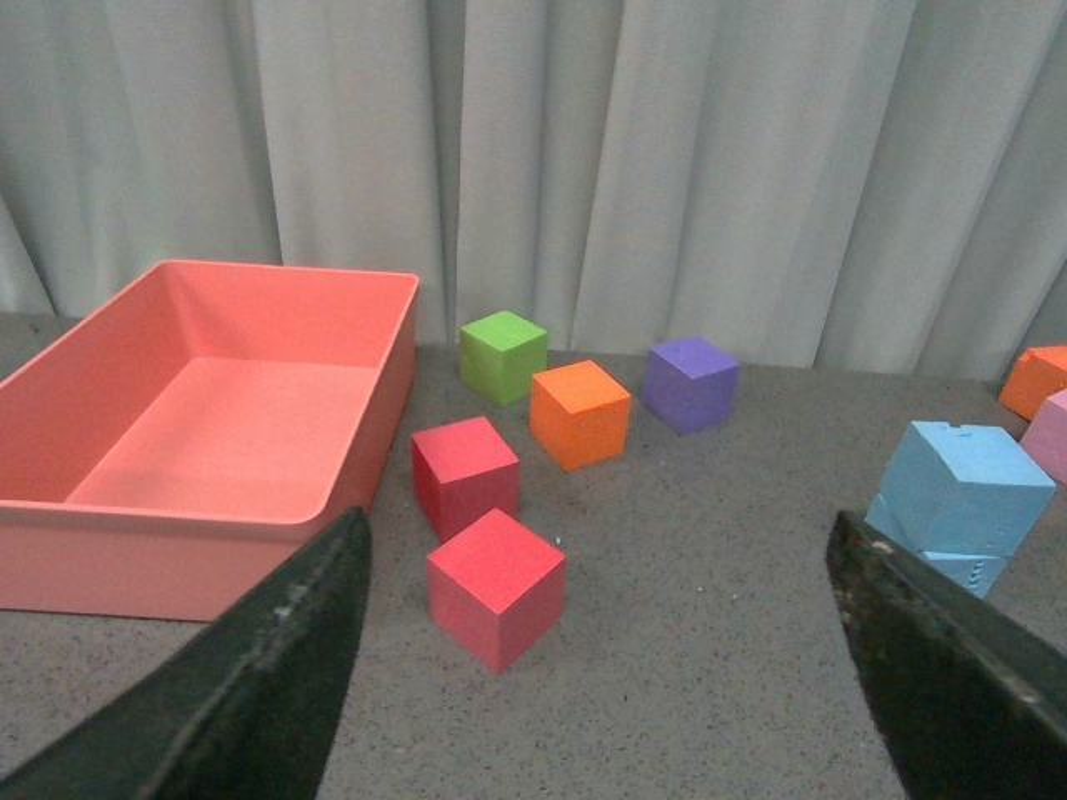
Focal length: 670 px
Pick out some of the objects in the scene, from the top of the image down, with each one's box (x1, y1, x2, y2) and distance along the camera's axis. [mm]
gray curtain: [0, 0, 1067, 380], 634 mm
pink plastic bin: [0, 262, 418, 620], 555 mm
green cube: [460, 312, 549, 405], 595 mm
purple cube: [642, 337, 740, 435], 573 mm
orange cube: [999, 345, 1067, 420], 641 mm
orange cube: [530, 360, 632, 472], 520 mm
pink cube: [1020, 390, 1067, 483], 584 mm
pink cube: [412, 417, 518, 542], 451 mm
light blue cube: [879, 422, 1055, 558], 385 mm
pink cube: [427, 510, 565, 673], 371 mm

